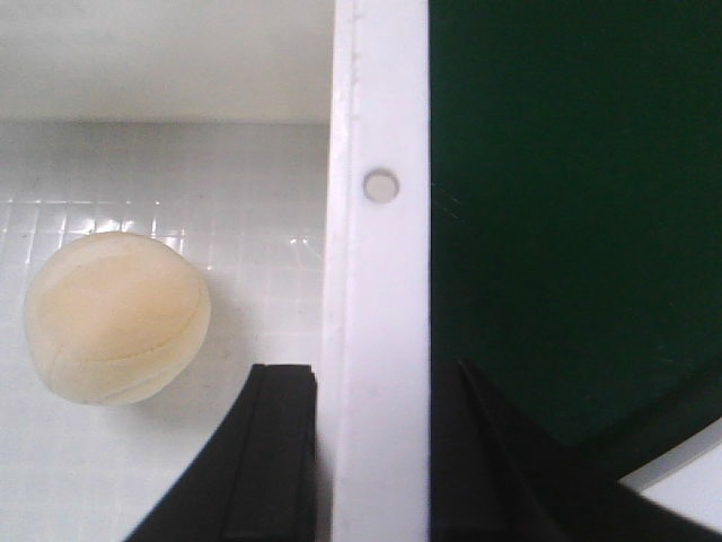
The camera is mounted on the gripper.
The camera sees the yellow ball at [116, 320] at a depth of 25 centimetres.
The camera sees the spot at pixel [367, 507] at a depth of 8 centimetres.
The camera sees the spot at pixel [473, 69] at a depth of 39 centimetres.
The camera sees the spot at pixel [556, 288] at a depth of 33 centimetres.
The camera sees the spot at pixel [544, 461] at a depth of 8 centimetres.
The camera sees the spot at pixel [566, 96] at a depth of 39 centimetres.
